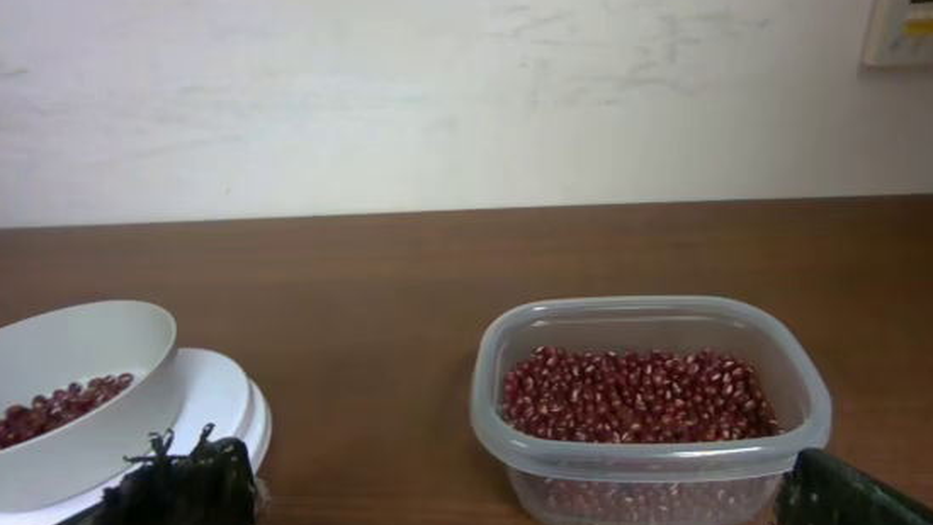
How much more forward travel do the fingers need to be level with the round white bowl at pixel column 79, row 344 in centimetres?
19.6

Sideways move to line up with the round white bowl, please. Answer in centimetres.
left 26.0

